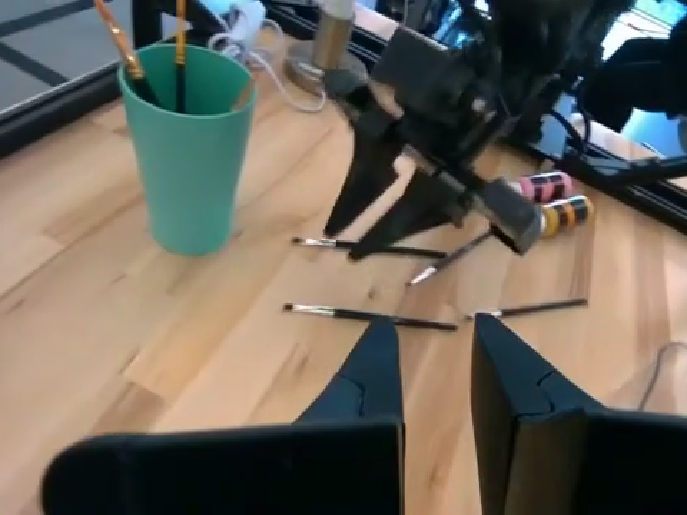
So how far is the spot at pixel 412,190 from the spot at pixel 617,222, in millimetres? About 374 millimetres
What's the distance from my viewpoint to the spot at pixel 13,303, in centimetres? About 31.0 centimetres
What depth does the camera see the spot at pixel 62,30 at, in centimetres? About 194.3 centimetres
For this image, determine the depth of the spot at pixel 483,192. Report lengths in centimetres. About 26.7 centimetres
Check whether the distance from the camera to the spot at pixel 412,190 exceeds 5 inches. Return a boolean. True
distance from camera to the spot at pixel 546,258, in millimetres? About 458 millimetres
